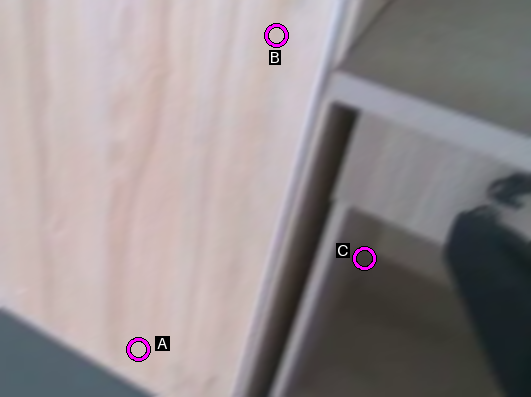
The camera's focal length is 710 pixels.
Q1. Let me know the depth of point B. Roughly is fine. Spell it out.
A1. Six hundred forty-six millimetres.

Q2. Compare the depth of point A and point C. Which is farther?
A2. Point C.

